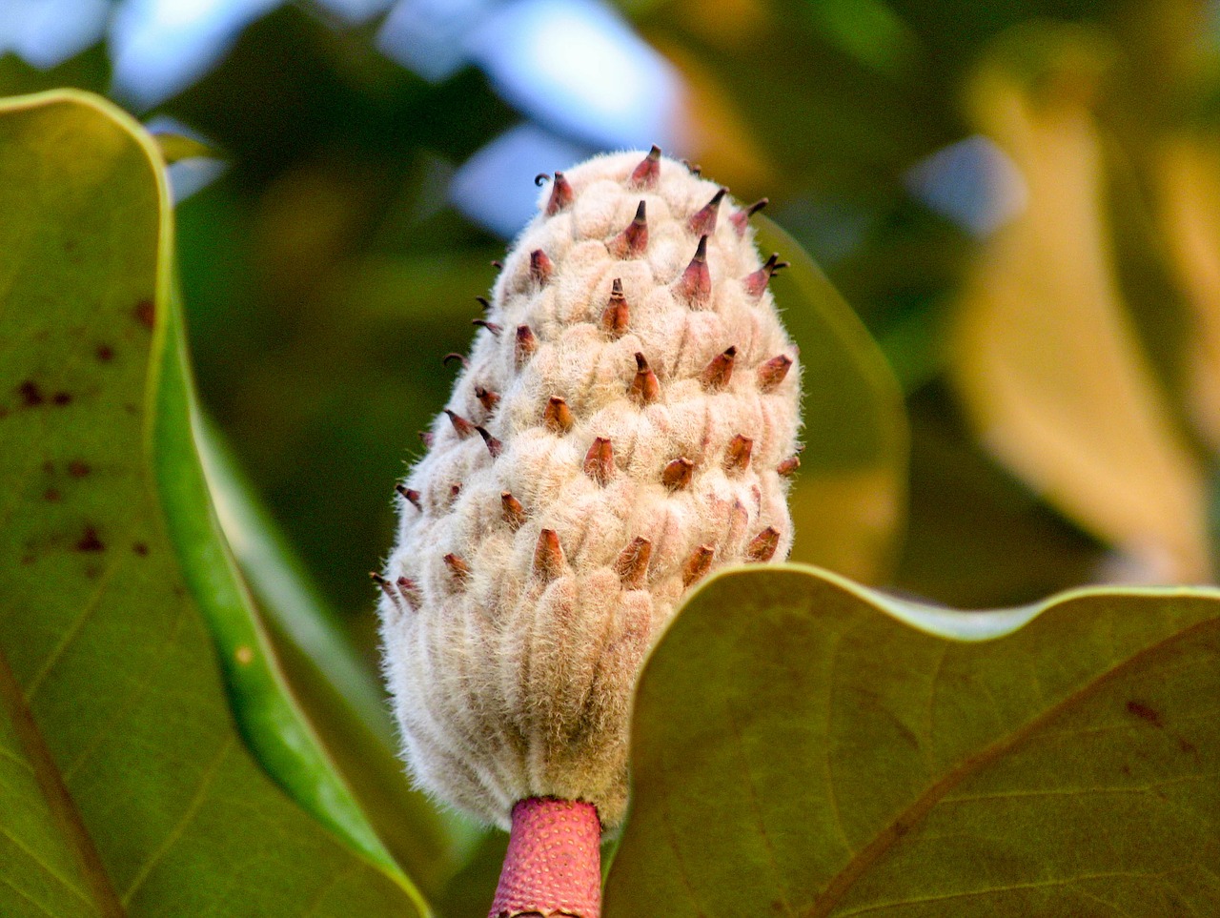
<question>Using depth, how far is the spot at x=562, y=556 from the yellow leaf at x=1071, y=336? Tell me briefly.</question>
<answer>The distance of the spot at x=562, y=556 from the yellow leaf at x=1071, y=336 is about 21.2 cm.</answer>
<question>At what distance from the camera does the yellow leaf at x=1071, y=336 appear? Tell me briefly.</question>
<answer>From the lens, the yellow leaf at x=1071, y=336 is about 40.9 cm away.</answer>
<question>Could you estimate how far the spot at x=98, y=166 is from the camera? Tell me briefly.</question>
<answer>The range from the camera to the spot at x=98, y=166 is 21.9 cm.</answer>
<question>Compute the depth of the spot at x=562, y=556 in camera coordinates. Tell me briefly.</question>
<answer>The estimated depth of the spot at x=562, y=556 from the camera is 22.1 cm.</answer>
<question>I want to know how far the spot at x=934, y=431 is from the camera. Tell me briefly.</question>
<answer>The estimated depth of the spot at x=934, y=431 from the camera is 43.8 cm.</answer>
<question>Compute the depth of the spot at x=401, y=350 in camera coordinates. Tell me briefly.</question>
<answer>From the viewpoint of this photo, the spot at x=401, y=350 is 43.7 cm away.</answer>
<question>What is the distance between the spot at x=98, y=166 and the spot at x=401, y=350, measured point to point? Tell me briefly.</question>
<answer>As the crow flies, the spot at x=98, y=166 to the spot at x=401, y=350 is 21.8 cm.</answer>
